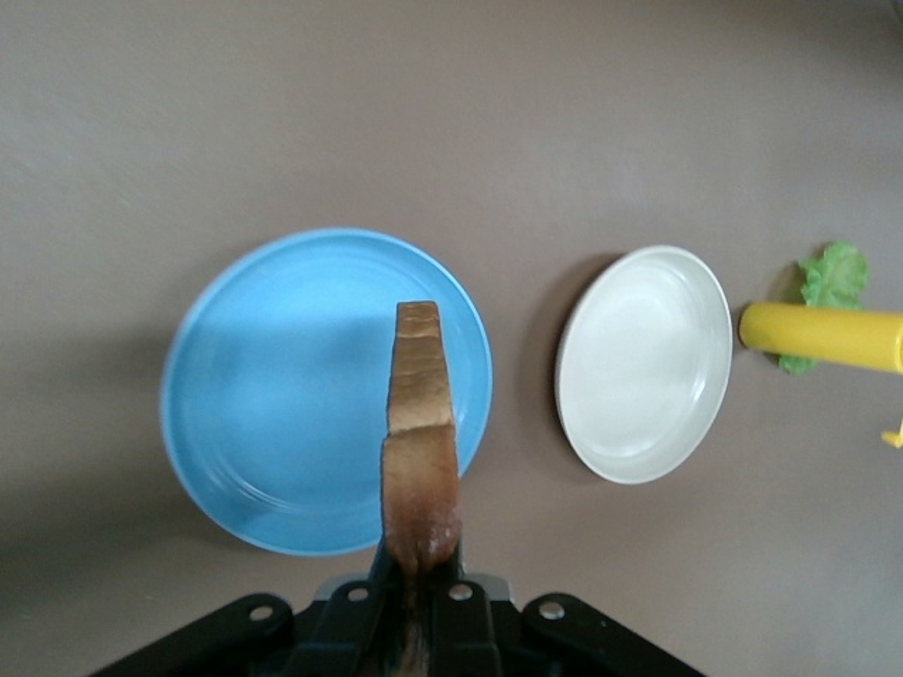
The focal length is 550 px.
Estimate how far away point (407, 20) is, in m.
0.332
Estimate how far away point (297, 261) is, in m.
0.309
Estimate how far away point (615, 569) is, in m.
0.507
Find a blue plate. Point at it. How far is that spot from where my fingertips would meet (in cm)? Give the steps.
Where the fingertips would meet: at (421, 550), depth ~ 16.4 cm
Blue plate: at (274, 394), depth ~ 32.2 cm
Ahead = object depth - fingertip depth = 32.2 - 16.4 = 15.8 cm
Right of the fingertips ~ -9.7 cm
Down from the fingertips ~ -3.3 cm
Straight-line distance = sqrt(ahead**2 + right**2 + down**2) = sqrt(15.8**2 + (-9.7)**2 + (-3.3)**2) = 18.8 cm
